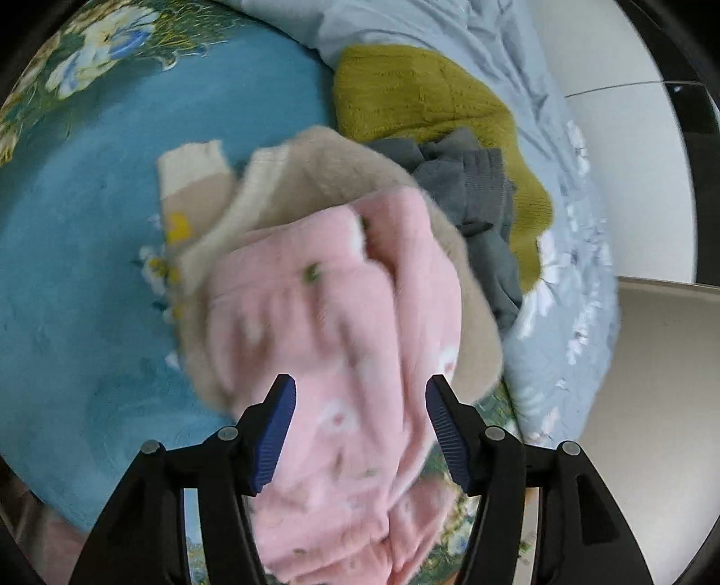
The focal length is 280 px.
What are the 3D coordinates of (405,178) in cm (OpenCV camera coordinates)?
(3.4, -9.4, 18.2)

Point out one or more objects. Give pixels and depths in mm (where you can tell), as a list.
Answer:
- pink fleece garment (342, 342)
- beige sweater (315, 167): 183 mm

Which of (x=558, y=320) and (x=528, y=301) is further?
(x=558, y=320)

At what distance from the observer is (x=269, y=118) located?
239 millimetres

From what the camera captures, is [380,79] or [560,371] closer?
[380,79]

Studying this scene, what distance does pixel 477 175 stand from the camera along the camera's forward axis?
190 millimetres

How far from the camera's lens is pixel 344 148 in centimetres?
18.5

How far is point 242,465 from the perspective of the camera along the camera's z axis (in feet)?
0.206

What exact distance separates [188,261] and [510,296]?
0.280 metres

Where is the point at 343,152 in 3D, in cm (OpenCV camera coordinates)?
(-1.1, -11.7, 18.3)

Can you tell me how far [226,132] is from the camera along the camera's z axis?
0.728 ft

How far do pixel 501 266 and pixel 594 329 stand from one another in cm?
73.2

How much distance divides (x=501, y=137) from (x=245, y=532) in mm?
357

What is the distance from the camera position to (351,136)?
26.1cm

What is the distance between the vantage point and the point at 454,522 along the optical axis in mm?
485

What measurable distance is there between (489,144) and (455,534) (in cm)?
80.9

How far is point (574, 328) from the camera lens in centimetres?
49.2

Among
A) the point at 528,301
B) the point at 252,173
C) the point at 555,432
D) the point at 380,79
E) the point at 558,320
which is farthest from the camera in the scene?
the point at 555,432
